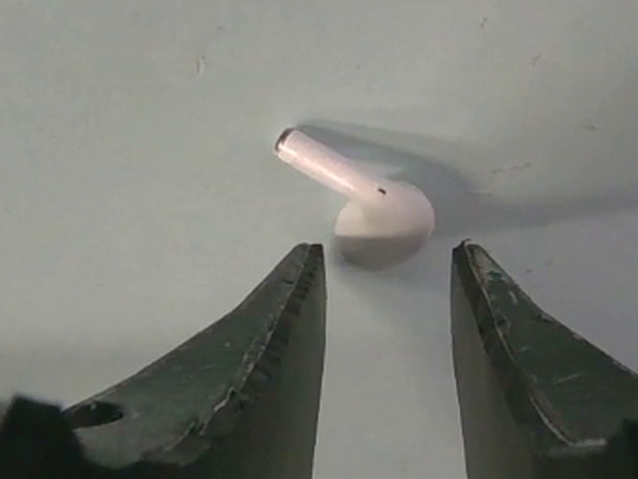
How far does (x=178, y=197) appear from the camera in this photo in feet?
0.49

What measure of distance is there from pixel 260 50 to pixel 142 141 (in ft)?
0.09

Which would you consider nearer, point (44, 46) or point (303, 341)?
point (303, 341)

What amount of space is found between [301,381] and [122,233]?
60 millimetres

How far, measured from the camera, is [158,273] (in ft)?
0.52

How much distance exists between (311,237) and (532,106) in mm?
48

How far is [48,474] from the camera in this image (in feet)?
0.13

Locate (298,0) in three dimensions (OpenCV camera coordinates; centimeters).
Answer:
(-0.3, -4.0, 13.3)

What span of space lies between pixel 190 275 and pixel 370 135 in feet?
0.14

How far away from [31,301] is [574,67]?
0.360ft

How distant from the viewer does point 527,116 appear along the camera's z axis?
0.15 m

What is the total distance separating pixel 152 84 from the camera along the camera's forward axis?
5.47 inches

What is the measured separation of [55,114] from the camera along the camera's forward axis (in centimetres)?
14.1

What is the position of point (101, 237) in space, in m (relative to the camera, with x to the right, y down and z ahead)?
(-0.039, -0.001, 0.153)

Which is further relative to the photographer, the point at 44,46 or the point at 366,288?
the point at 366,288

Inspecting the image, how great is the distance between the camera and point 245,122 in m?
0.14

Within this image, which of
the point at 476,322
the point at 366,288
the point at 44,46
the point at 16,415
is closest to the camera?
the point at 16,415

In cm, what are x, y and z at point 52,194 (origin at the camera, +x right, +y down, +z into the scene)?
(-4.7, -0.8, 14.8)

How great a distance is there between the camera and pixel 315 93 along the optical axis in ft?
0.47

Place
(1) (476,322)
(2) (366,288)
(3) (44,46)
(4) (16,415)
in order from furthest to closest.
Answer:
(2) (366,288), (3) (44,46), (1) (476,322), (4) (16,415)

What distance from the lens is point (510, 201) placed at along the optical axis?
0.15 meters

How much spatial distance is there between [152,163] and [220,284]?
2.8 cm

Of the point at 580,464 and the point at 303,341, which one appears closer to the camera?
the point at 580,464
